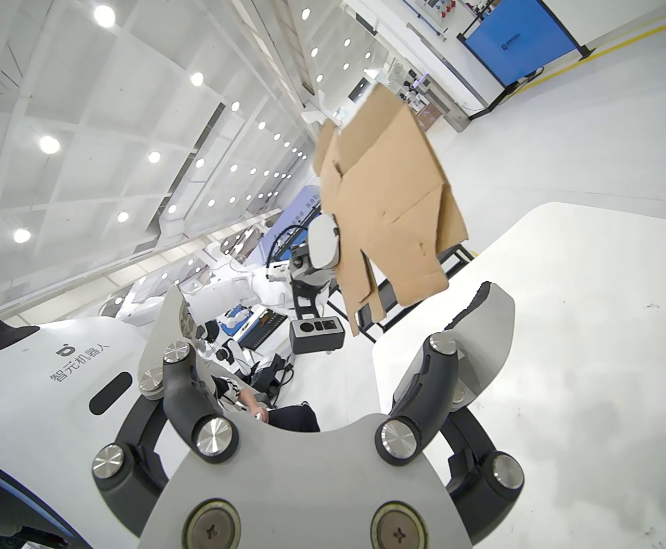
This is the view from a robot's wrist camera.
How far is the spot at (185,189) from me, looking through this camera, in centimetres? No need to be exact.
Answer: 501 cm
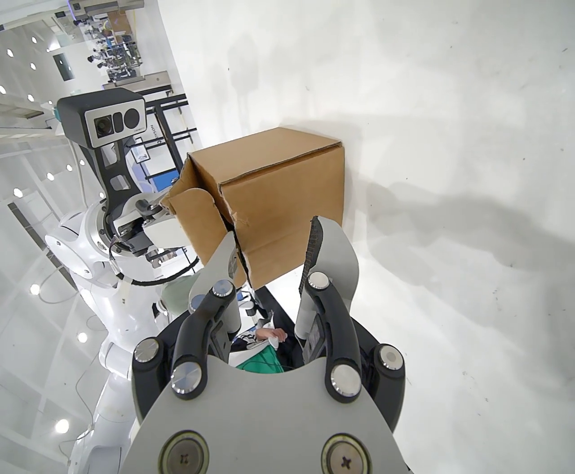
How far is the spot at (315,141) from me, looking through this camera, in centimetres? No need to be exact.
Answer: 14 cm
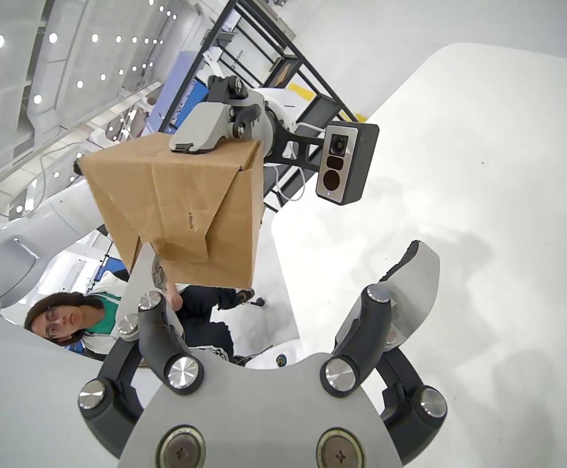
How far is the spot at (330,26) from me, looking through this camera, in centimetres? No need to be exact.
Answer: 269 cm
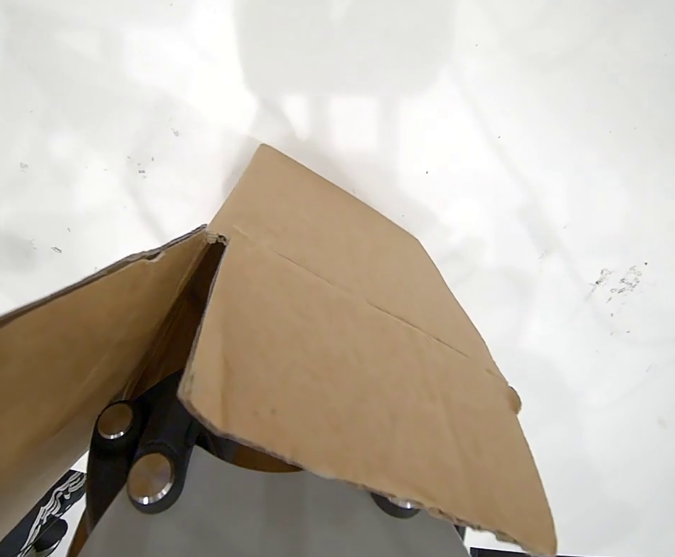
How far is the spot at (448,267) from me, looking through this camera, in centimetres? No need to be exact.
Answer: 17 cm
